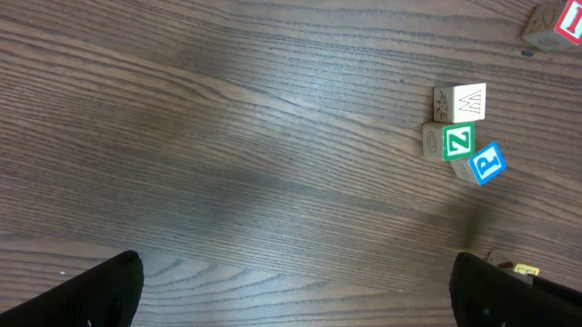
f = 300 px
> In photo terms, if a rope tied to the cube near <459, 100> is pulled rightwards, does the cube near <459, 100> move away from the centre or toward the centre?
away from the centre
> Coming at the whitish block near <479, 168> from the side opposite the gripper: is that from the left or right in the image?
right
